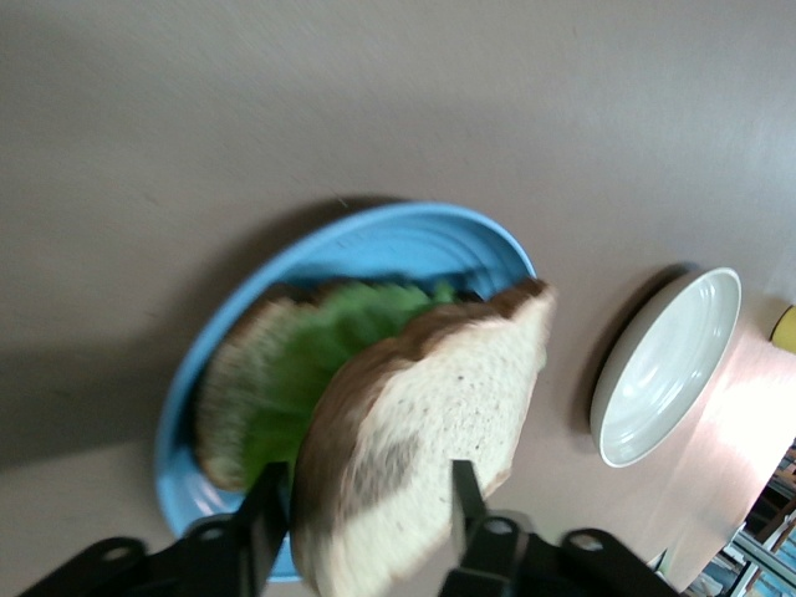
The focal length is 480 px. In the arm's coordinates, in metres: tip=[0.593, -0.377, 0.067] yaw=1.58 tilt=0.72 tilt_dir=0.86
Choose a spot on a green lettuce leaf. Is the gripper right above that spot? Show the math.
Green lettuce leaf: pixel (325, 361)
Spot straight below the gripper: (371, 486)
Gap right in the image: about 0.006 m, ignoring height (the point only appears left of the landing spot because of the viewpoint)
Gap up in the image: about 0.024 m
Image right, in the arm's axes = (cos(yaw), sin(yaw)) = (cos(1.58), sin(1.58)) = (-0.009, 1.000)
Image up, in the arm's axes = (-sin(yaw), cos(yaw)) = (-1.000, -0.009)
Move = gap right * image right + gap up * image up = 0.006 * (-0.009, 1.000) + 0.024 * (-1.000, -0.009) = (-0.024, 0.006) m
Goal = tip + move = (0.593, -0.377) + (-0.024, 0.006) = (0.569, -0.371) m
Distance to move = sqrt((-0.024)^2 + 0.006^2) = 0.025 m
Lined up (within 0.02 m)? 0.025 >= 0.02, so no
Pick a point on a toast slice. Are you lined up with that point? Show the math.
Toast slice: pixel (238, 398)
Spot straight below the gripper: (371, 486)
Gap right in the image: about -0.027 m
Gap up in the image: about 0.019 m
Image right, in the arm's axes = (cos(yaw), sin(yaw)) = (cos(1.58), sin(1.58)) = (-0.009, 1.000)
Image up, in the arm's axes = (-sin(yaw), cos(yaw)) = (-1.000, -0.009)
Move = gap right * image right + gap up * image up = -0.027 * (-0.009, 1.000) + 0.019 * (-1.000, -0.009) = (-0.019, -0.027) m
Goal = tip + move = (0.593, -0.377) + (-0.019, -0.027) = (0.574, -0.404) m
Distance to move = sqrt((-0.019)^2 + (-0.027)^2) = 0.033 m
Lined up (within 0.02 m)? 0.033 >= 0.02, so no
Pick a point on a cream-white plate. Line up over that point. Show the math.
Cream-white plate: pixel (666, 366)
Spot straight below the gripper: (371, 486)
Gap right in the image: about 0.361 m
Gap up in the image: about -0.157 m, ignoring height (the point only appears above the landing spot because of the viewpoint)
Image right, in the arm's axes = (cos(yaw), sin(yaw)) = (cos(1.58), sin(1.58)) = (-0.009, 1.000)
Image up, in the arm's axes = (-sin(yaw), cos(yaw)) = (-1.000, -0.009)
Move = gap right * image right + gap up * image up = 0.361 * (-0.009, 1.000) + (-0.157) * (-1.000, -0.009) = (0.154, 0.362) m
Goal = tip + move = (0.593, -0.377) + (0.154, 0.362) = (0.747, -0.015) m
Distance to move = sqrt(0.154^2 + 0.362^2) = 0.393 m
Already lined up (within 0.02 m)? 0.393 >= 0.02, so no
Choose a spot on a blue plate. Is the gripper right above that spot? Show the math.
Blue plate: pixel (411, 229)
Spot straight below the gripper: (371, 486)
Gap right in the image: about 0.061 m
Gap up in the image: about 0.058 m
Image right, in the arm's axes = (cos(yaw), sin(yaw)) = (cos(1.58), sin(1.58)) = (-0.009, 1.000)
Image up, in the arm's axes = (-sin(yaw), cos(yaw)) = (-1.000, -0.009)
Move = gap right * image right + gap up * image up = 0.061 * (-0.009, 1.000) + 0.058 * (-1.000, -0.009) = (-0.059, 0.060) m
Goal = tip + move = (0.593, -0.377) + (-0.059, 0.060) = (0.534, -0.317) m
Distance to move = sqrt((-0.059)^2 + 0.060^2) = 0.084 m
Lined up (within 0.02 m)? 0.084 >= 0.02, so no
